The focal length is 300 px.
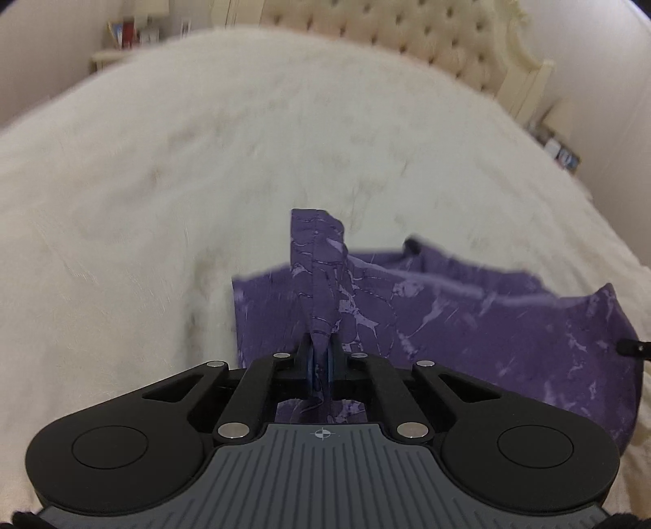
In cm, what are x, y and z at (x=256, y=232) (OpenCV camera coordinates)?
(-6.9, -3.7, 28.3)

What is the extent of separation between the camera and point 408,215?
1.306 ft

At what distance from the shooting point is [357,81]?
0.74 meters

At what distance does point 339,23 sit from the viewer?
3.149 feet

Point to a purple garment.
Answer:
(467,325)

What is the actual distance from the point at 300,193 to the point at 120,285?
0.742 ft

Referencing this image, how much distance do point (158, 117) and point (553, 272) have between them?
707 millimetres

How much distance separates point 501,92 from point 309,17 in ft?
3.39

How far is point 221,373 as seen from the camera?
85 millimetres

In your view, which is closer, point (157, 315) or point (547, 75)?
point (157, 315)

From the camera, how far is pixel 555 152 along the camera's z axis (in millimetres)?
1238

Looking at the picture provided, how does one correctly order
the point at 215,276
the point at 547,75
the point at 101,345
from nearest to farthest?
1. the point at 101,345
2. the point at 215,276
3. the point at 547,75

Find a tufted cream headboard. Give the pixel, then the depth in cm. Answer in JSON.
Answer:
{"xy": [427, 36], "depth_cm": 100.3}

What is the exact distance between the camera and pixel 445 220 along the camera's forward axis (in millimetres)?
419

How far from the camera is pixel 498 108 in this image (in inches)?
42.37

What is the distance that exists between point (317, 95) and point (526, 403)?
0.69m

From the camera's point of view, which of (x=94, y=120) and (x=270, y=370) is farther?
(x=94, y=120)

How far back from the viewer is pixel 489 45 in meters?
0.99

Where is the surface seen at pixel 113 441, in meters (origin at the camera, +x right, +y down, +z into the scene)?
(-0.049, 0.039, 0.047)

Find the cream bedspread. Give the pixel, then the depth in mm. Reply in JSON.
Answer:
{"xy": [203, 183], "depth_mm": 305}
